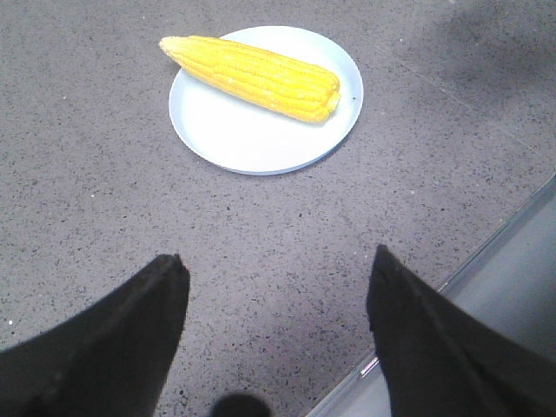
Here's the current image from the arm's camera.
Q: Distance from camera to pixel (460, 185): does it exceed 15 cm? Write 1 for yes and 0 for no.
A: 1
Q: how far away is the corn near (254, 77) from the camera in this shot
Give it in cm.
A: It's 37.8 cm away.
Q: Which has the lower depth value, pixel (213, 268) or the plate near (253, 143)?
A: Pixel (213, 268) is closer.
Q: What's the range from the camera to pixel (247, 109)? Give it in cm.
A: It's 41.3 cm away.
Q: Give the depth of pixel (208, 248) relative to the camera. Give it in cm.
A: Close to 34.3 cm.
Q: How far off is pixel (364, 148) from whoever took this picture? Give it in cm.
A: Looks like 38.4 cm.
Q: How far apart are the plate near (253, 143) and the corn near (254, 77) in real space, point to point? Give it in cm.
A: Looks like 5.8 cm.
